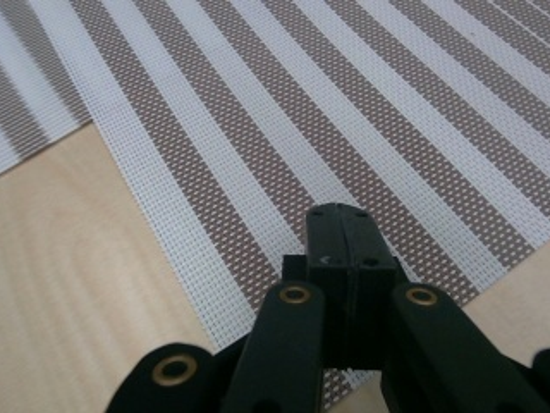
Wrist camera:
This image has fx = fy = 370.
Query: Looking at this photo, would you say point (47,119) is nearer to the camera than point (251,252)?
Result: No
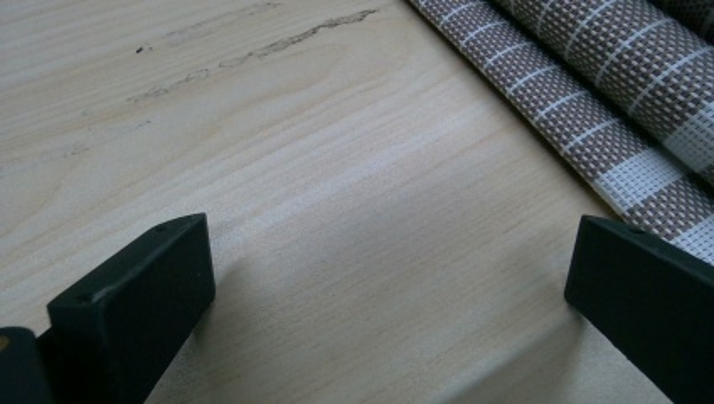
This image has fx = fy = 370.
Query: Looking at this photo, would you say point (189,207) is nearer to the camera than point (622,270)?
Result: No
